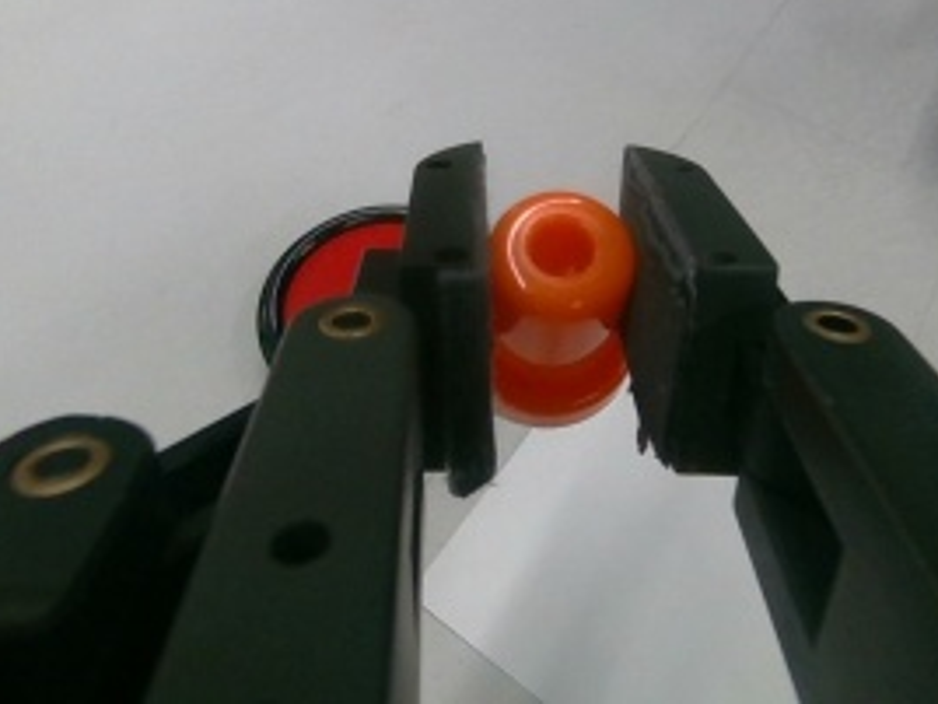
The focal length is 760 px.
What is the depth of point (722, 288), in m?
0.081
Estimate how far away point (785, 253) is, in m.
0.236
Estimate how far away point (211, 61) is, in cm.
26.8
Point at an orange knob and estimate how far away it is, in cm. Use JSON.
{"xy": [558, 239], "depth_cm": 10.4}
